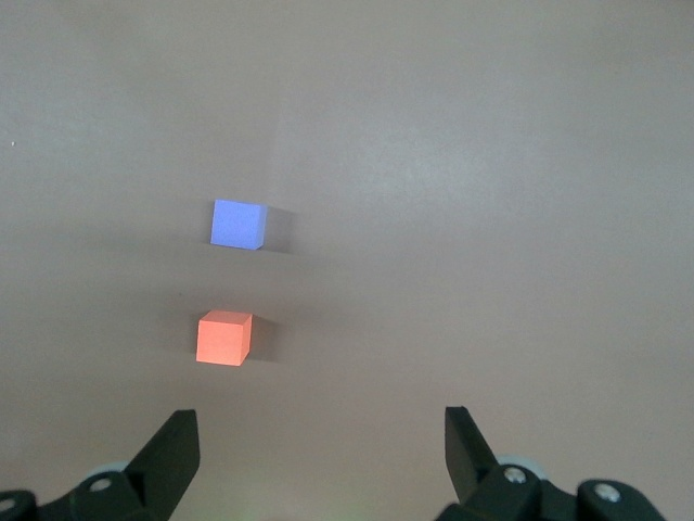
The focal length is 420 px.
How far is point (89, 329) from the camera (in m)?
0.641
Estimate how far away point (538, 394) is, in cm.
66.4
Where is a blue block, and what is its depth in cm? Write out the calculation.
Pixel: (236, 221)
Edges: (212, 221), (264, 228)
Span in the image = √((264 - 212)² + (228 - 221)²) = 52 px
Real span ≈ 6.8 cm
Depth = focal length · real span / span in the image = 420 · 6.8 / 52 = 54.9 cm
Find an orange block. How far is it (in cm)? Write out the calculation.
Pixel: (222, 330)
Edges: (222, 364), (226, 312)
Span in the image = √((226 - 222)² + (364 - 312)²) = 52 px
Real span ≈ 7.4 cm
Depth = focal length · real span / span in the image = 420 · 7.4 / 52 = 59.8 cm
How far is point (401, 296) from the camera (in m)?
0.638
